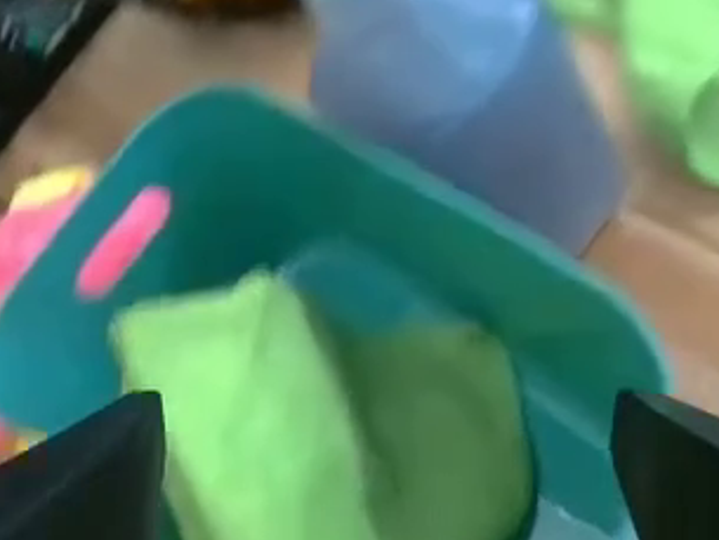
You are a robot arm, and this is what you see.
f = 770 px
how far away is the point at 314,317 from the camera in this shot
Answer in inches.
Its depth is about 12 in.

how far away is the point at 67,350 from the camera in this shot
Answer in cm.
It's 37 cm away.

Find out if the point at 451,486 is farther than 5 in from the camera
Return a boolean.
True

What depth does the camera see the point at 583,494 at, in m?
Roughly 0.31 m.

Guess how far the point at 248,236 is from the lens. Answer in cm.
I'd estimate 41 cm.

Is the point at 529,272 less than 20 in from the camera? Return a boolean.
True

